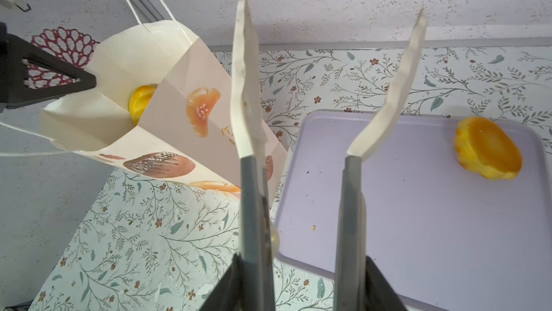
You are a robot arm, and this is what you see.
1. For alignment with the lilac tray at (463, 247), is a left correction of the hand required?
no
2. fingertips to the lilac tray, forward component along the approach axis only?
15.4 cm
